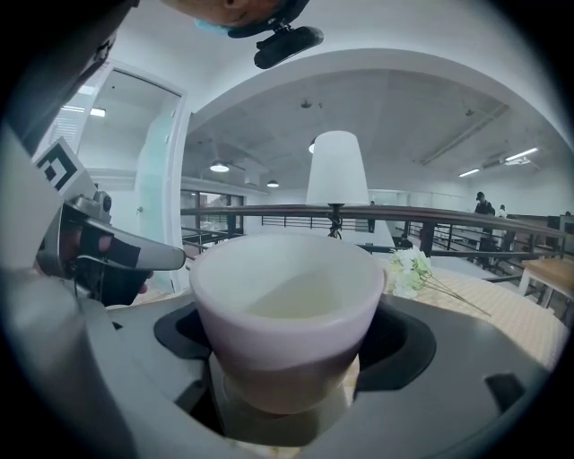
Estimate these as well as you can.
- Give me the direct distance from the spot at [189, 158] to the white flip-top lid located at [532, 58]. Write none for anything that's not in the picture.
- none
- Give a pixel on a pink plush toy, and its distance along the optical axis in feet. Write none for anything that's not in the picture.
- none
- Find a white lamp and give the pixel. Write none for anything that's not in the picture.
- [337, 171]
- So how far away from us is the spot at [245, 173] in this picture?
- Estimated at 14.0 ft.
